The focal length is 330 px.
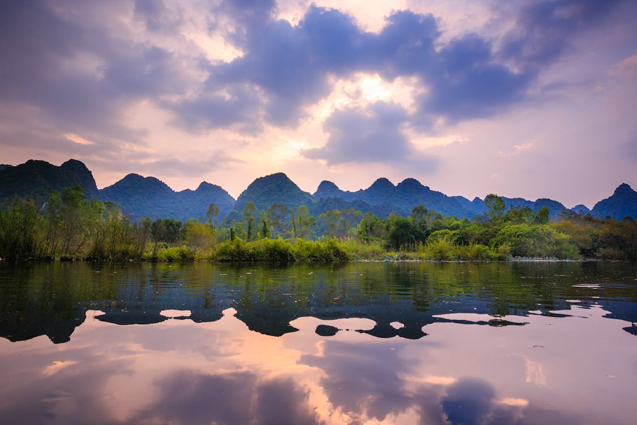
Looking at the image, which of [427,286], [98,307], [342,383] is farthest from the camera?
[427,286]

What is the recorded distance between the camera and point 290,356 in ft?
12.3

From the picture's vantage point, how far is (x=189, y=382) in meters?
3.03

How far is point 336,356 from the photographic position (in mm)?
3773

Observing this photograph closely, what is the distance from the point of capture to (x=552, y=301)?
785 centimetres

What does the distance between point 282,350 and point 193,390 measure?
4.19 feet

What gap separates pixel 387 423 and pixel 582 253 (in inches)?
2305

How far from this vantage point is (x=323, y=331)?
4883mm

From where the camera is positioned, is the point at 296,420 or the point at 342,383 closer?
the point at 296,420

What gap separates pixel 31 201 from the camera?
2725 cm

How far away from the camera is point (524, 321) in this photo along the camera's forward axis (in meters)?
5.67

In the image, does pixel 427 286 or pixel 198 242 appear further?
pixel 198 242

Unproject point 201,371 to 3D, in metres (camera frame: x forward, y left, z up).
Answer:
(3.31, 1.19, -1.61)

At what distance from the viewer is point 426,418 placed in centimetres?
243

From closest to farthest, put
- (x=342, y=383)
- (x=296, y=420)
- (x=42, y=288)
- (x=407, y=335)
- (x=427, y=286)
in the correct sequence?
(x=296, y=420), (x=342, y=383), (x=407, y=335), (x=42, y=288), (x=427, y=286)

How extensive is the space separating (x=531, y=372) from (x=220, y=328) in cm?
407

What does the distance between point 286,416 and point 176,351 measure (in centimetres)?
212

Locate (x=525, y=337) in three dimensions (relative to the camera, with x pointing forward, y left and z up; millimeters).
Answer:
(4613, -2931, -1766)

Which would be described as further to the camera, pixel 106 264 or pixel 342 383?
pixel 106 264

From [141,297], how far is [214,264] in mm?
16293

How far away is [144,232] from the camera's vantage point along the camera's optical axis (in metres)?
27.2

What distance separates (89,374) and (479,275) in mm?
15856

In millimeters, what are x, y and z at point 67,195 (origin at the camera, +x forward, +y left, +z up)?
(44406, 34149, 2274)
